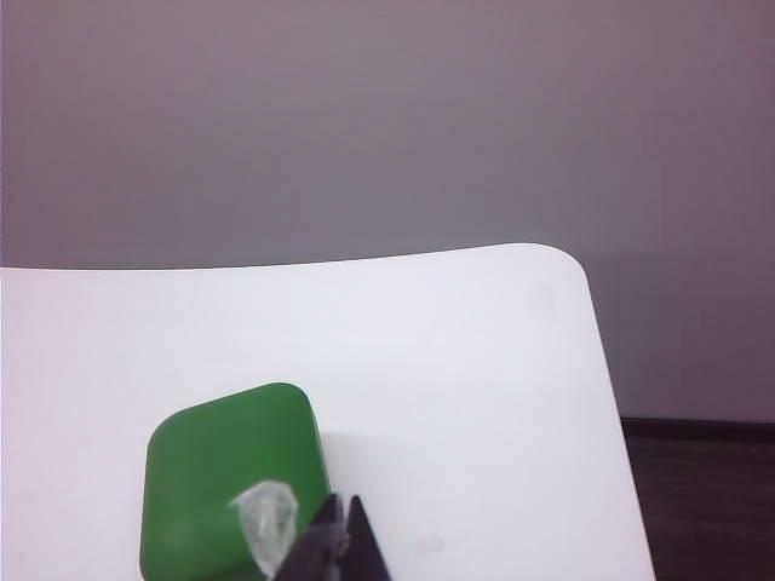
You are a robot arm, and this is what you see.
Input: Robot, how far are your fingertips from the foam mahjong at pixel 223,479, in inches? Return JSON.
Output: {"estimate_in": 7.0}
